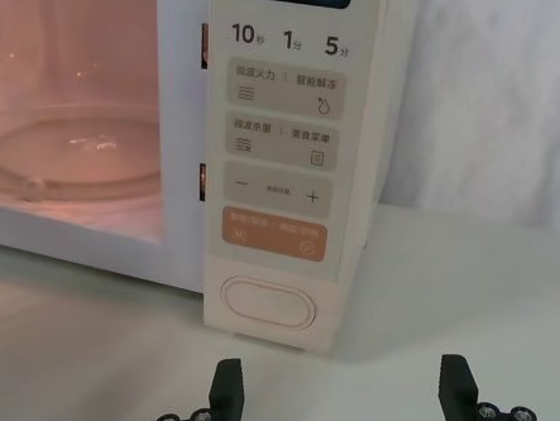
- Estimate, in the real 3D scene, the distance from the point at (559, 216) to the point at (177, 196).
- My estimate is 48.7 centimetres.
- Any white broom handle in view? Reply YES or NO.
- NO
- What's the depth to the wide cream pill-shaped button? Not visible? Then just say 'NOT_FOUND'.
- Roughly 29.4 centimetres from the viewpoint.
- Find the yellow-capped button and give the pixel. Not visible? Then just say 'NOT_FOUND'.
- NOT_FOUND
